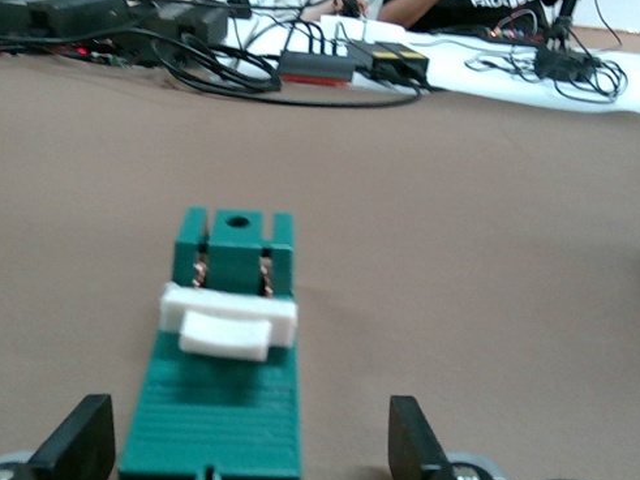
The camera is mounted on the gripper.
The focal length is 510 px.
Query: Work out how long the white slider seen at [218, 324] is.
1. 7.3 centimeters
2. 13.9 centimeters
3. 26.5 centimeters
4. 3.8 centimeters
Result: 4
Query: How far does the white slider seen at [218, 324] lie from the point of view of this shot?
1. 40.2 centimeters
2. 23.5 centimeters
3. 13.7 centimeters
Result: 3
